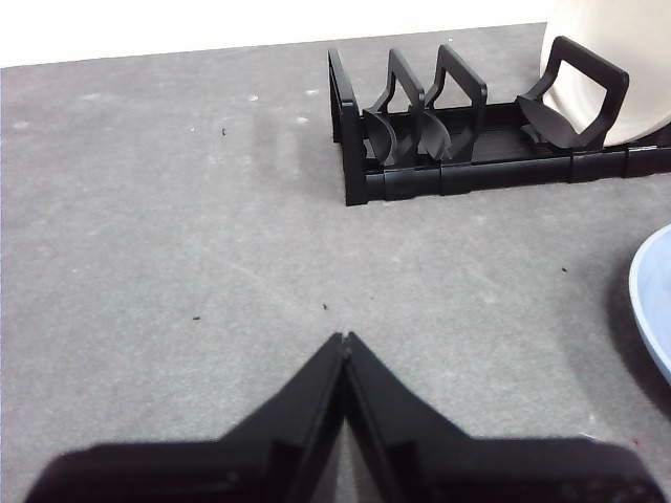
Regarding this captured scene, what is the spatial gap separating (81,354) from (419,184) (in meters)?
0.243

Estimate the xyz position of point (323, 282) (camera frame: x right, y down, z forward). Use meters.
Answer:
(-0.012, 0.019, 0.291)

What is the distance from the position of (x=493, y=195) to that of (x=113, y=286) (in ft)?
0.882

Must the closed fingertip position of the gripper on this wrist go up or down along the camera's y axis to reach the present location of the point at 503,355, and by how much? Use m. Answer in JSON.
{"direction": "down", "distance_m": 0.023}

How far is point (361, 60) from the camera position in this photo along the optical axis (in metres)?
0.612

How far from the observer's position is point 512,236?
0.319 meters

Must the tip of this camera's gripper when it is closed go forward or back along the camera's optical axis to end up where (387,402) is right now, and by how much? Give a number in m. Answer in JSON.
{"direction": "back", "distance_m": 0.033}

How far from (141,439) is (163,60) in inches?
22.12

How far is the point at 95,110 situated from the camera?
1.681 feet

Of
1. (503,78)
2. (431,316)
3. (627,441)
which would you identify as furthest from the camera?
(503,78)

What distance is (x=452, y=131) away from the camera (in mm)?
414

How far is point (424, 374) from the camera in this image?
0.237 m

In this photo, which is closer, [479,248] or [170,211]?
[479,248]

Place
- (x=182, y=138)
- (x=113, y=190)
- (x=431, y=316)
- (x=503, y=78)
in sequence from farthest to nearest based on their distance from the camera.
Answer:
(x=503, y=78) > (x=182, y=138) > (x=113, y=190) > (x=431, y=316)

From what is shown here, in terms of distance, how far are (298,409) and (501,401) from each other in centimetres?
16.3

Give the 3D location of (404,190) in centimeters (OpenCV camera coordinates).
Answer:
(4.5, -4.6, 35.3)

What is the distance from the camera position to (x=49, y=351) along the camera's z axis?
25.7cm

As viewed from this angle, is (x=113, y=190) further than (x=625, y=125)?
Yes

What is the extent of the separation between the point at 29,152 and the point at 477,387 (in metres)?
0.441

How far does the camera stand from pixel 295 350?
251 mm

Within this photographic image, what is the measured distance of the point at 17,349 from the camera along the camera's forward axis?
0.259 metres

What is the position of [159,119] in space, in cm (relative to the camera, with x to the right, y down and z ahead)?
(-18.7, -13.5, 48.9)

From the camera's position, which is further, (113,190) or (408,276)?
(113,190)

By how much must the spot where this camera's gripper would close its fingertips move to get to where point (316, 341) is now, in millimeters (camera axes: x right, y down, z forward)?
(-16, 18, 132)

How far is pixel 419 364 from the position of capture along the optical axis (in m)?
0.242

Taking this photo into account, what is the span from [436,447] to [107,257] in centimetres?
31.0

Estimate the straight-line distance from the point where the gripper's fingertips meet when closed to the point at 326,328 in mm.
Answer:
140
